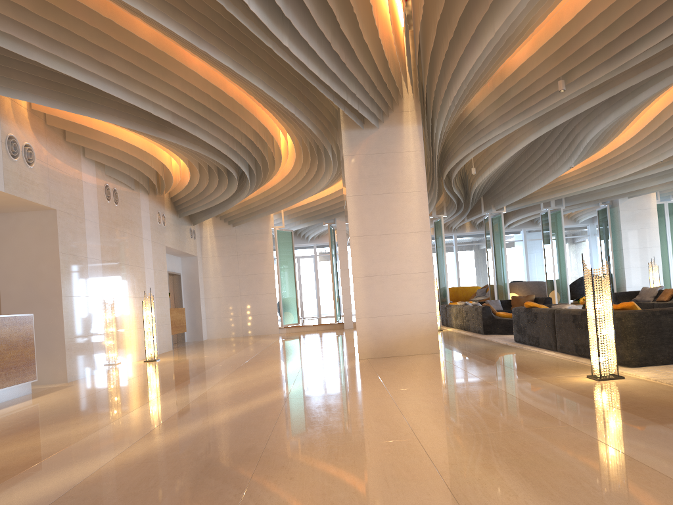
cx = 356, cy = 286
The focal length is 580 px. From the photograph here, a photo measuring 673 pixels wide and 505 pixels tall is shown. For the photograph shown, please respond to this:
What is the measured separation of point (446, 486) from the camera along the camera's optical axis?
277cm

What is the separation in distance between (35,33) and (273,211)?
10813 mm

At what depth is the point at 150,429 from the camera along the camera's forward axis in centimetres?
471

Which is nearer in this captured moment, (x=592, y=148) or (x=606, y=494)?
(x=606, y=494)

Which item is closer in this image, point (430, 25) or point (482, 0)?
point (482, 0)

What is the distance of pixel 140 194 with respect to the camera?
12867mm

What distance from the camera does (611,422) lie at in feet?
12.4

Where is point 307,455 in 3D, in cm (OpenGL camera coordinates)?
(-30, -103, -354)

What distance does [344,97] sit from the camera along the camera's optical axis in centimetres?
752

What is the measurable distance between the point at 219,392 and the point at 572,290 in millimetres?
18641

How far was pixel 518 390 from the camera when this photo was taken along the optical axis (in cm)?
519

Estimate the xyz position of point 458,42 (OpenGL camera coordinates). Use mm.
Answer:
(1164, 2789, -6671)

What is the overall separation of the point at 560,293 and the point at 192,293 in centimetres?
1206

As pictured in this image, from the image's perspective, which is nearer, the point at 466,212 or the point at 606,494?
the point at 606,494

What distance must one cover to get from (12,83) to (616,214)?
58.0ft

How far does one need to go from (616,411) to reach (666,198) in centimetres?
1827

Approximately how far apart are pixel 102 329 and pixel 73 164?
2.83 m

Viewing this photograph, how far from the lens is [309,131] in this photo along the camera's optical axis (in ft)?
30.0

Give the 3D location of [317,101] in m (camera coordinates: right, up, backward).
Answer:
(-0.58, 2.69, -8.50)

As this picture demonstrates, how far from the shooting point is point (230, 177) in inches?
524

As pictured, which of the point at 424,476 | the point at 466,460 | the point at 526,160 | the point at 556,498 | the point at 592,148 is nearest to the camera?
the point at 556,498

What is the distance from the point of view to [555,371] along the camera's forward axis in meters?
6.14

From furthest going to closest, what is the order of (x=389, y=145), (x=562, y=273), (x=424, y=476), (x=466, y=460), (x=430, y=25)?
(x=562, y=273), (x=389, y=145), (x=430, y=25), (x=466, y=460), (x=424, y=476)
